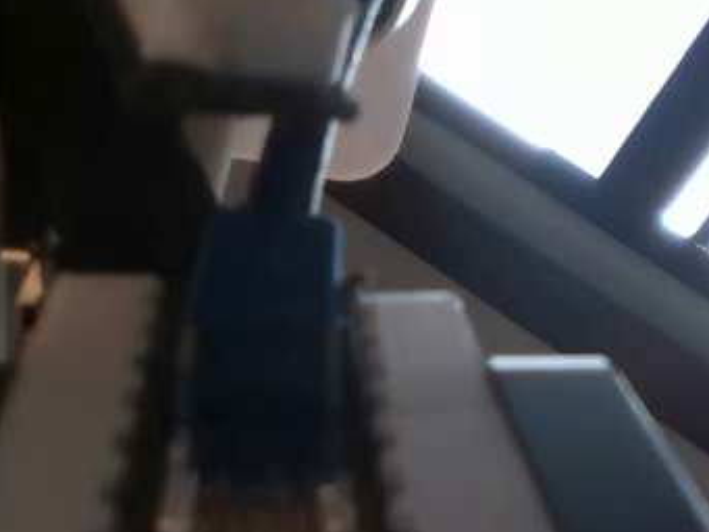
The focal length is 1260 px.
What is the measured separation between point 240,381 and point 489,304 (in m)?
2.44

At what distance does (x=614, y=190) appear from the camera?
2634 millimetres

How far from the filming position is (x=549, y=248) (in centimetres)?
254.6

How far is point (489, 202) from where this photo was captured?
2.53 m

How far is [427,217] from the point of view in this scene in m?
2.51

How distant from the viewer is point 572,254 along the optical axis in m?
2.56

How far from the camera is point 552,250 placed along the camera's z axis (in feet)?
8.35

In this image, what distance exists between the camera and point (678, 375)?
8.370 feet

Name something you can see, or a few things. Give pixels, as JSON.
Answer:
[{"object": "cable", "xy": [263, 333]}]

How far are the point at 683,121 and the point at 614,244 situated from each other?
0.28 metres

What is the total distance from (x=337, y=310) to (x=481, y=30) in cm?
255.9

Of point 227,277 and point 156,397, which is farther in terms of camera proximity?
point 227,277

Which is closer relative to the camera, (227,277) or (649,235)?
(227,277)

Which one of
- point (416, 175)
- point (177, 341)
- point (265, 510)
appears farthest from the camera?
point (416, 175)

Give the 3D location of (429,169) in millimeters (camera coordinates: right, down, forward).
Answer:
(146, -189, 2511)

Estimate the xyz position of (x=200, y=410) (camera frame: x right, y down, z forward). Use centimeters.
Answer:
(-1.3, 1.2, 10.6)

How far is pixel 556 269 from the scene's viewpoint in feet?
8.32

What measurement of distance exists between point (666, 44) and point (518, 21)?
309 millimetres
